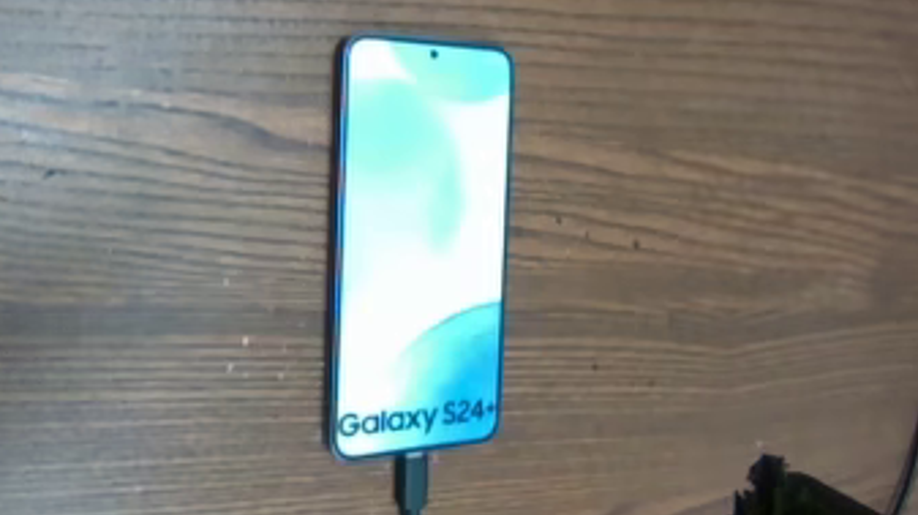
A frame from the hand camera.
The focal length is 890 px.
The straight-line distance between the gripper tips and the phone at pixel x=418, y=243 is 25 cm.
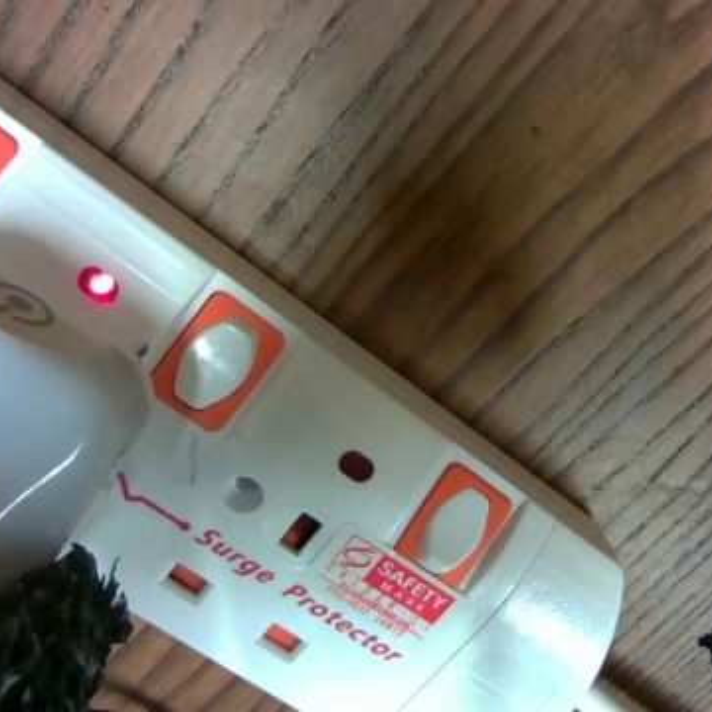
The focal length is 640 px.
The straight-line distance between the gripper tips and the small red light at pixel x=101, y=287 is 7 cm.
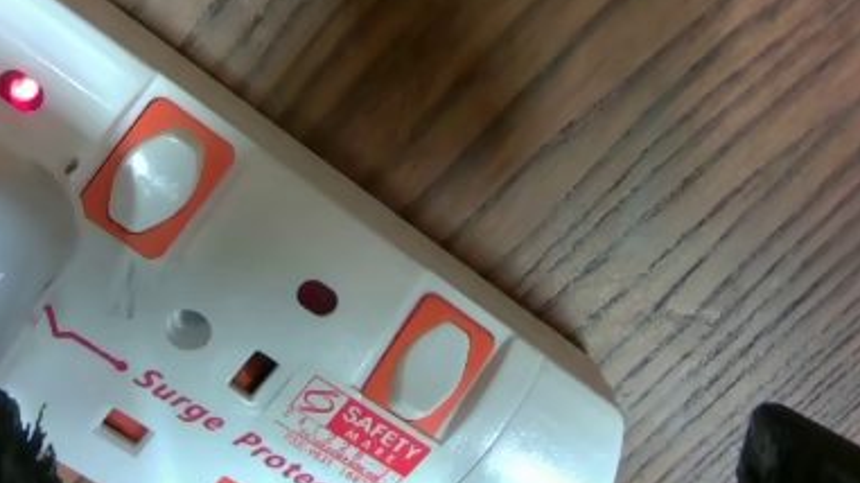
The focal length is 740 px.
The straight-line distance between the gripper tips and the red-framed rocker switch at pixel x=154, y=174 is 5 cm.
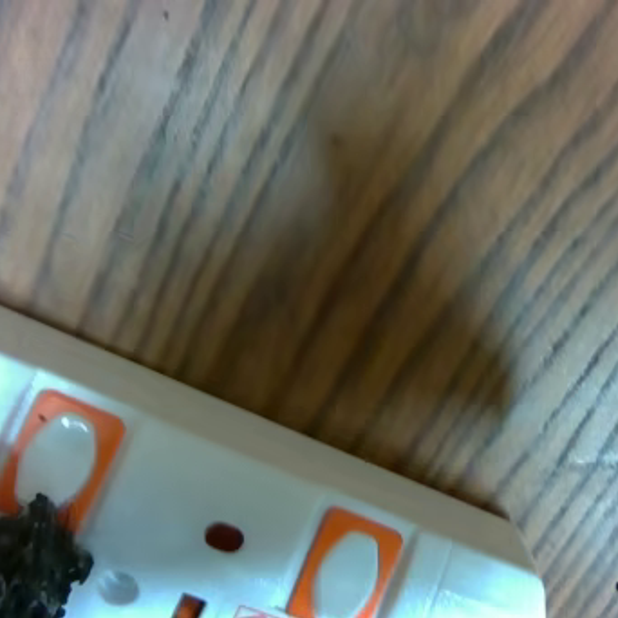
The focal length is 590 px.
The straight-line distance between the gripper tips and the orange-framed switch at pixel x=58, y=450 is 5 cm.
